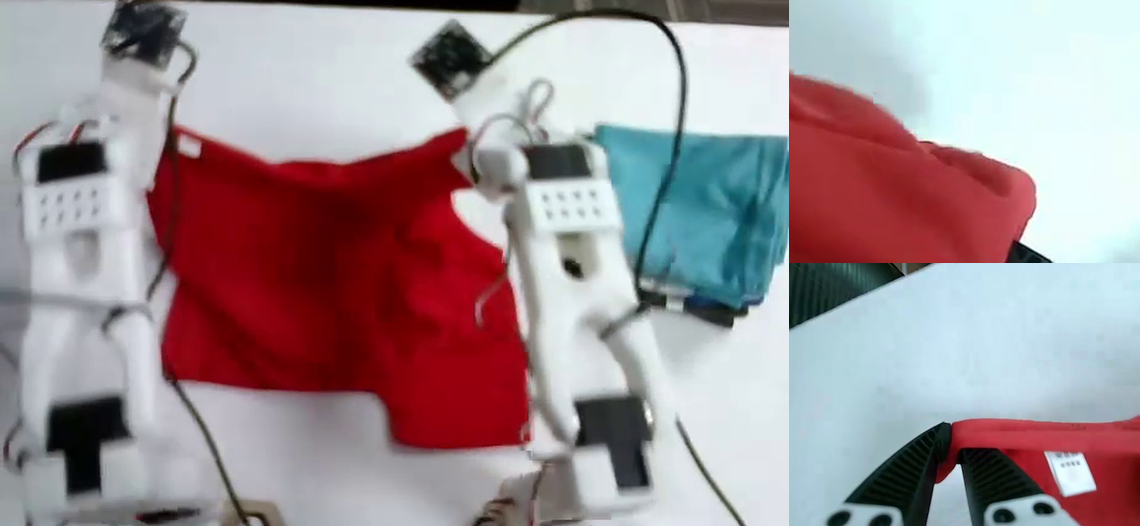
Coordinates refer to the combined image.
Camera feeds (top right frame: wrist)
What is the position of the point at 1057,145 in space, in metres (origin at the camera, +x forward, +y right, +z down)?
(0.256, 0.043, 0.006)

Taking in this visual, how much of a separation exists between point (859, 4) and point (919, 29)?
0.026 metres

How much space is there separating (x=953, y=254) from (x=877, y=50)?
13.7 centimetres

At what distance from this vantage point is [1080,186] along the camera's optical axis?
25.6 centimetres

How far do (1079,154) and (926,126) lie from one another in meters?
0.074

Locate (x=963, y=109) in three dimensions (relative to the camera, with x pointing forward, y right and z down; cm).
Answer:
(24.5, 0.0, -0.9)

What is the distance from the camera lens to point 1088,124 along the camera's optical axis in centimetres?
26.3

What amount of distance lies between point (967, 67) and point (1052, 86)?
4.2cm

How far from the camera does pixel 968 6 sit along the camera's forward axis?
10.02 inches

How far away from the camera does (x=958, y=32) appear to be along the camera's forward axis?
251 mm

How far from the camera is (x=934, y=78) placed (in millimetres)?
244

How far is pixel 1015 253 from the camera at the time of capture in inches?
5.04

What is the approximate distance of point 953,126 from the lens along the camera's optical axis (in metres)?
0.242

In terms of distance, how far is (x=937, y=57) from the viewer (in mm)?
246

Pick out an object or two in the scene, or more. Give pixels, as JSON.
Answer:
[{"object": "red shirt", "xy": [802, 199]}]
